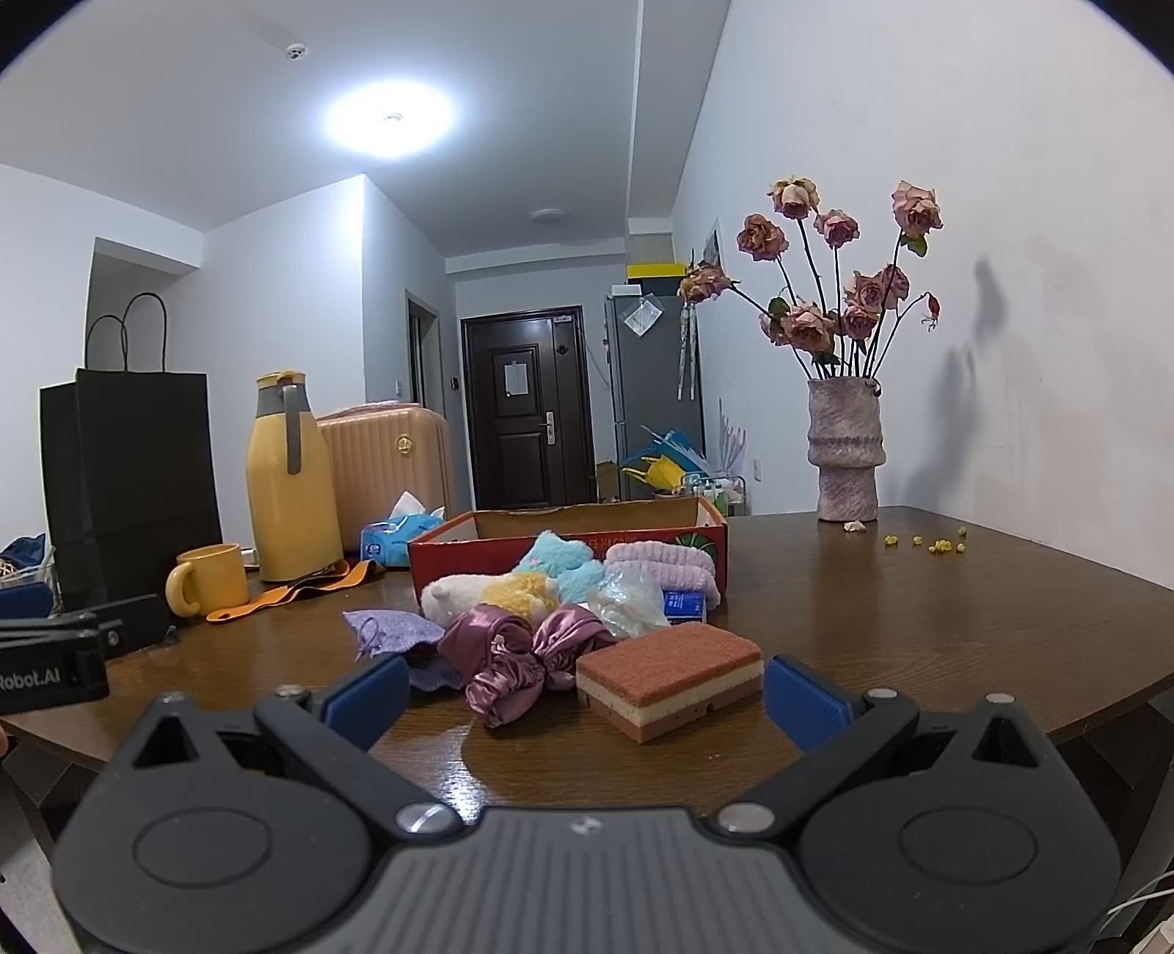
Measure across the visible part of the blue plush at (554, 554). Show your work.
Physical size: about 5.5 cm
Opposite edges: (529, 550), (588, 560)
Size in the image = sqrt((588 - 529)^2 + (560 - 550)^2) = 60 px
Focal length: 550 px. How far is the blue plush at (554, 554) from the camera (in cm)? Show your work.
Depth = focal length * physical size / size in the image = 550 * 5.5 / 60 = 50.4 cm
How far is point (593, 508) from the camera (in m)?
0.739
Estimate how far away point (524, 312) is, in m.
4.756
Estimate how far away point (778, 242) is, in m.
0.677
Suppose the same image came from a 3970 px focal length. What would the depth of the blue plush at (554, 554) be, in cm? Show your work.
Depth = focal length * physical size / size in the image = 3970 * 5.5 / 60 = 363.9 cm
